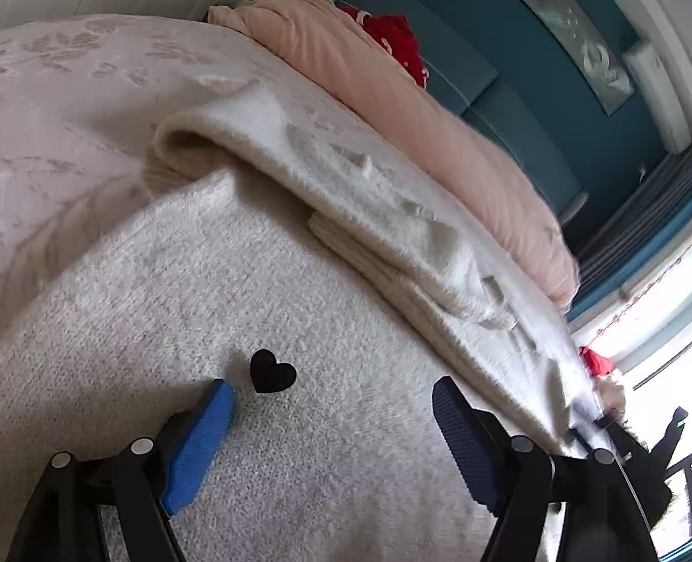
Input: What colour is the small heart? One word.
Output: Black
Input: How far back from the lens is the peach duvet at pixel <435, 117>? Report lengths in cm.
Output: Somewhere near 70.5cm.
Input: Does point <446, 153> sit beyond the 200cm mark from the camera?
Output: No
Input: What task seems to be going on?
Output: The gripper seems to be folding or handling a knitted garment on a bed.
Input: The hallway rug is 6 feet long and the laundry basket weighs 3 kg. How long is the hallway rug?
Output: 6 feet
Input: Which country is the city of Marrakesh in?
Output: Morocco
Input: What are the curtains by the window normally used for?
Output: They are used to block light and give privacy.
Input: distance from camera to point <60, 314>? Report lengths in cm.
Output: 7.5cm.
